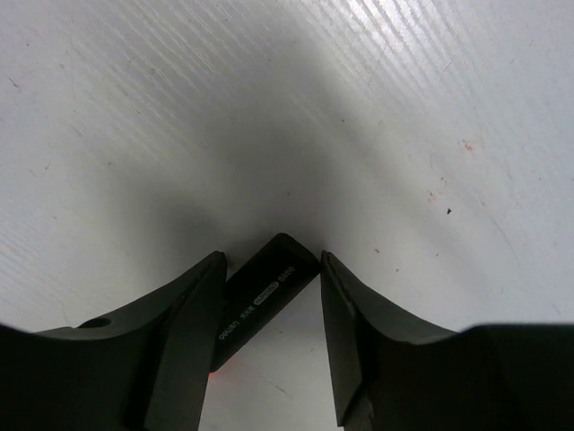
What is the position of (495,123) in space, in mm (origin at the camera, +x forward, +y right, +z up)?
(121, 73, 34)

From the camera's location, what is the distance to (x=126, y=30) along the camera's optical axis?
0.11 m

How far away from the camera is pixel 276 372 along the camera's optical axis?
0.18 meters

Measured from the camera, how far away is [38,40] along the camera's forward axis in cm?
11.2

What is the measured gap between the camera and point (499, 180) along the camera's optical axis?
131mm

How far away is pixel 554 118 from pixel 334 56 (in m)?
0.08

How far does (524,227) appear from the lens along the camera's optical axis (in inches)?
5.51

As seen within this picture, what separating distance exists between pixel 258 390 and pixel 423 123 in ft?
0.51

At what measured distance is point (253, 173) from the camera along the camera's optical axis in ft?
0.43

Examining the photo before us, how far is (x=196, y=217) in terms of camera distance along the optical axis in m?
0.14

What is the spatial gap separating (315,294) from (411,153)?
2.84 inches

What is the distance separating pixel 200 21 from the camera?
0.11 meters

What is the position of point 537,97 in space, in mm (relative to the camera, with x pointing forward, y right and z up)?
(117, 84, 42)

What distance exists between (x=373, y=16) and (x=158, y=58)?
2.74 inches

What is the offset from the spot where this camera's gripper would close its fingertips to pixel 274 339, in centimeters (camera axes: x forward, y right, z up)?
(2.1, 0.0, -4.1)

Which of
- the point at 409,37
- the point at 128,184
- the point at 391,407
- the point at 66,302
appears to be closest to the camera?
the point at 391,407

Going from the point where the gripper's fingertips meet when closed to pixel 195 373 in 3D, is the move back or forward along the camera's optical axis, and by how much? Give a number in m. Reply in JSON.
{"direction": "back", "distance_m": 0.046}

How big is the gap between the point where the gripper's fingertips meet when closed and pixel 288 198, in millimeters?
29

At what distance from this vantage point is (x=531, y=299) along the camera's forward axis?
15.7cm

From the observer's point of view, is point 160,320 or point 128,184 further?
point 128,184

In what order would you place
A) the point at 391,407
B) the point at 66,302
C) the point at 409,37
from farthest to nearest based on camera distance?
the point at 66,302, the point at 409,37, the point at 391,407

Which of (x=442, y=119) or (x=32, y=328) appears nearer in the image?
(x=442, y=119)

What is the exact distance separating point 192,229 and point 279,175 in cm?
4.3

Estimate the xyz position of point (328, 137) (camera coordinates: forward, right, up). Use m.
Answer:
(0.125, 0.015, 0.029)

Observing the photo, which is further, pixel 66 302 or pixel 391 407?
pixel 66 302

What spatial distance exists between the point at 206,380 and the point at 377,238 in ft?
0.27

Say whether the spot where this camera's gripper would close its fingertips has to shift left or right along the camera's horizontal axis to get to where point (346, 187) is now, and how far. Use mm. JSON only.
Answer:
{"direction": "right", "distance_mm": 29}
